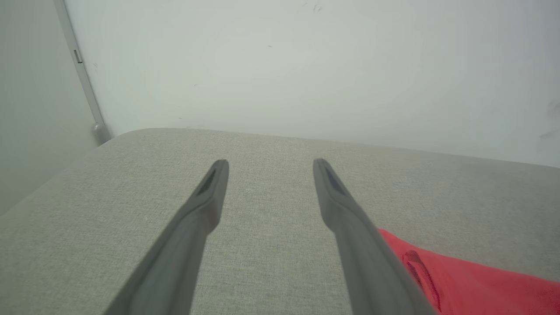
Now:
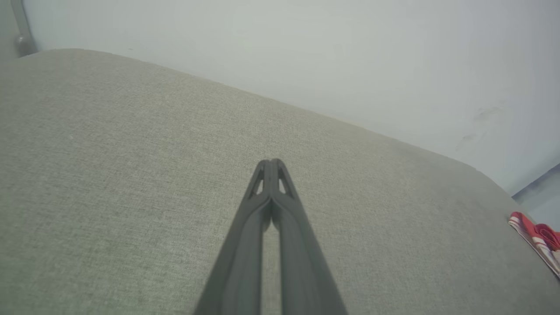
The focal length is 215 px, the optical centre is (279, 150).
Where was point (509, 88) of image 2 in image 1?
out of view
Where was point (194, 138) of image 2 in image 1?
[250, 200]
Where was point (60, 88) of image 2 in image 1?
[132, 171]
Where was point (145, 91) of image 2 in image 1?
[200, 159]
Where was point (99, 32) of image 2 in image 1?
[155, 109]
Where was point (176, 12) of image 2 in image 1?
[215, 79]
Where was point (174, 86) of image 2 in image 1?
[224, 148]
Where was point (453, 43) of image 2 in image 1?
[498, 40]
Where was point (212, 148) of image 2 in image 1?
[268, 207]
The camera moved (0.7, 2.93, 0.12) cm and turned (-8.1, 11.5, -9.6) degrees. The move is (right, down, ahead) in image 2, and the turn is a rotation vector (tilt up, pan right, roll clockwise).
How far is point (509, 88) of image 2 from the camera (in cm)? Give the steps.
In image 1: out of view, so can't triangulate
Estimated depth ~ 62.9 cm
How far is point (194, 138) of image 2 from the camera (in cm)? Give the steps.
In image 1: (250, 200)
Lens distortion: small
With the camera's turn undone = (250, 200) rotated by (8.1, -11.5, 9.6) degrees = (200, 161)
Shift in y = 161 - 138 = 23 px
Pixels from centre = 161 - 150 = 11 px
Depth = (focal length * move down - pixels from centre * move ahead) / shift = (215 * 2.93 - 11 * 0.12) / 23 = (629.95 - 1.32) / 23 = 628.63 / 23 = 27.3 cm
